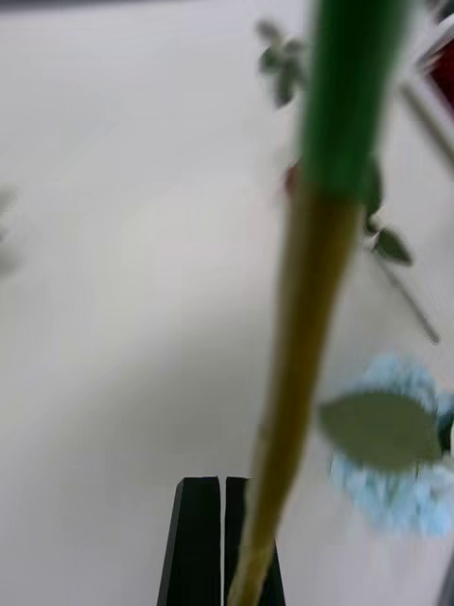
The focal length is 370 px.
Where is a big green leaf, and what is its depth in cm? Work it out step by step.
Location: (374, 430)
Opposite edges: (332, 441), (434, 421)
Size in pixels = sqrt((434 - 332)**2 + (441 - 421)**2) = 104 px
True size ~ 9.1 cm
Distance from the camera = focal length * true size / size in pixels = 370 * 9.1 / 104 = 32.4 cm
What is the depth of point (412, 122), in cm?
69.8
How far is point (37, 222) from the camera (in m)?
0.307
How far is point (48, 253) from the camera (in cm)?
30.4
